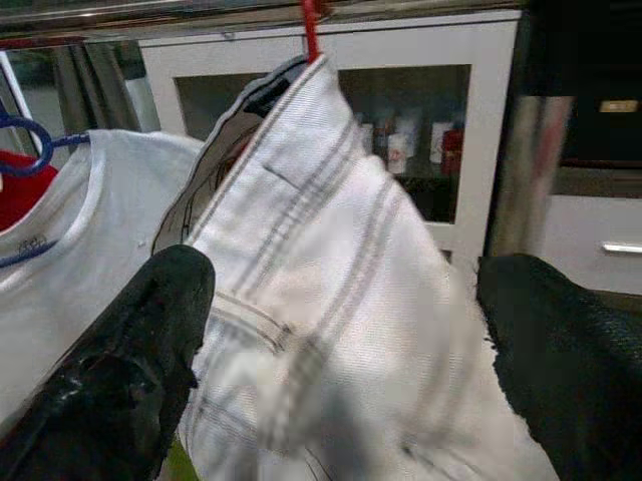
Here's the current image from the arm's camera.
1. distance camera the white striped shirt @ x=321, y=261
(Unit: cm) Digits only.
14.8
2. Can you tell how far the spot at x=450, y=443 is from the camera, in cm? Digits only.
13.6
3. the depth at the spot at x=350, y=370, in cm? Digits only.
13.4
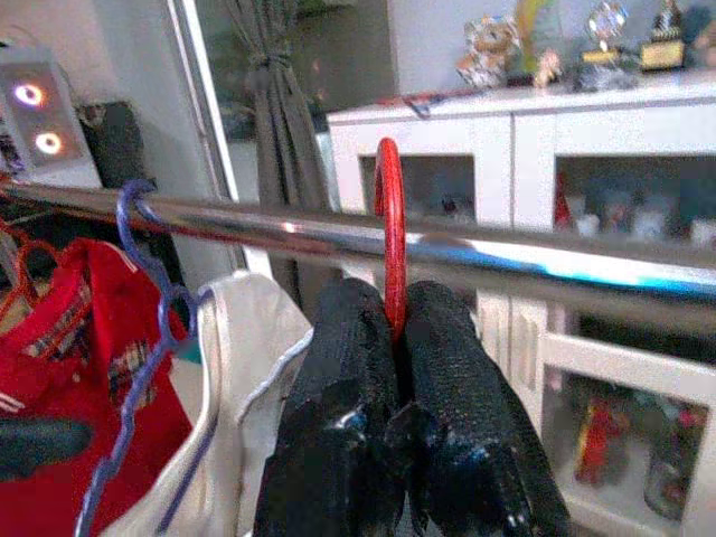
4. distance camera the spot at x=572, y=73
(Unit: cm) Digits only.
61.8
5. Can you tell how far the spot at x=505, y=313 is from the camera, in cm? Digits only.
76.6
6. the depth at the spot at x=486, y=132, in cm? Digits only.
68.1
